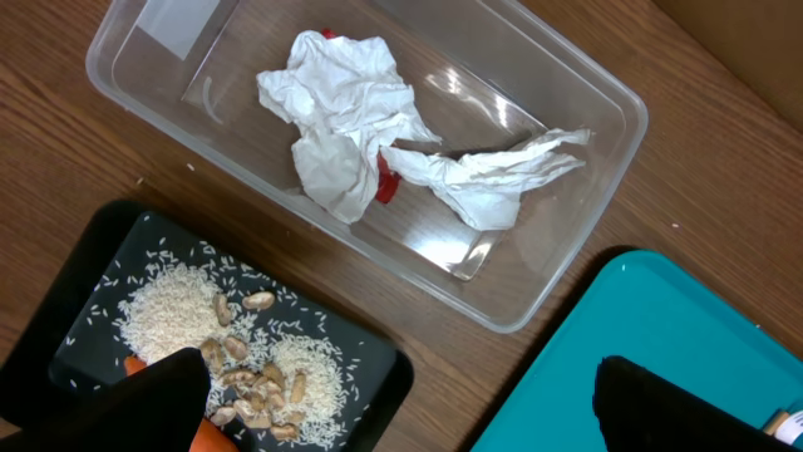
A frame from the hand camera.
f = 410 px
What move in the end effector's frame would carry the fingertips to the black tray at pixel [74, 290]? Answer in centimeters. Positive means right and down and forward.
-26.2, 11.4, 19.5
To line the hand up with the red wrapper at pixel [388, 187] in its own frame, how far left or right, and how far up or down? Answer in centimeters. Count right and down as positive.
-1.2, 4.1
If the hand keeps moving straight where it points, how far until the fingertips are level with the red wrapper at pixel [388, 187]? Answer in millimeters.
230
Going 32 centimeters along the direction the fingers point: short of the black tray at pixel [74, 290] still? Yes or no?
no
